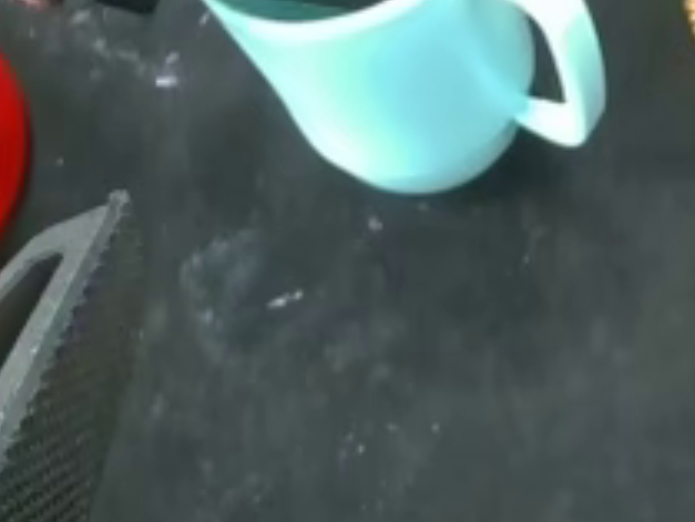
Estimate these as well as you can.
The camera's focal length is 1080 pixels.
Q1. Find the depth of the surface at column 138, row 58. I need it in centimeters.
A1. 39.8 cm or so.

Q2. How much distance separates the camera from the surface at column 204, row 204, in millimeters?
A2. 362 mm from the camera.

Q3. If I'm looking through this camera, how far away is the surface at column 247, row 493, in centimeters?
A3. I'd estimate 31.6 cm.

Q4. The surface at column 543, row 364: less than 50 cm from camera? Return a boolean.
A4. True

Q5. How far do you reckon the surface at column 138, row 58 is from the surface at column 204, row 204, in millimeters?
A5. 71 mm or so.

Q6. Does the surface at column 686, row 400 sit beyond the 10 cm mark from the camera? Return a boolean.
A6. True

